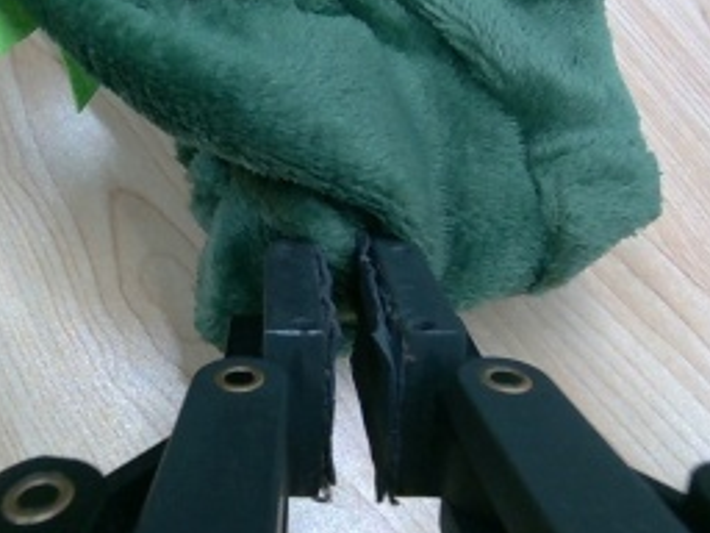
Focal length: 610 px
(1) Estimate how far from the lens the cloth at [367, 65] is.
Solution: 3.8 inches
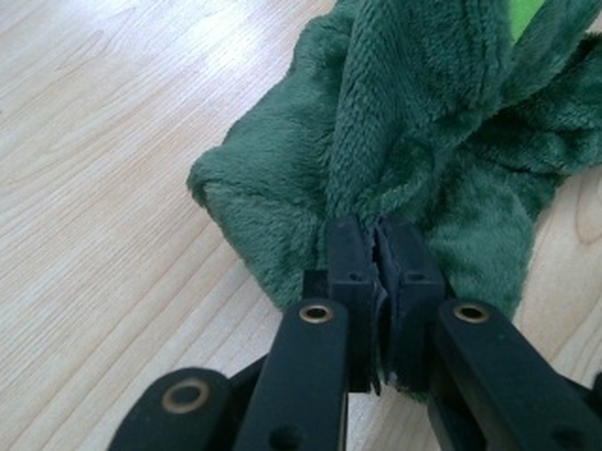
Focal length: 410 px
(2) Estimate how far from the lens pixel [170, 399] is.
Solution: 2.3 inches
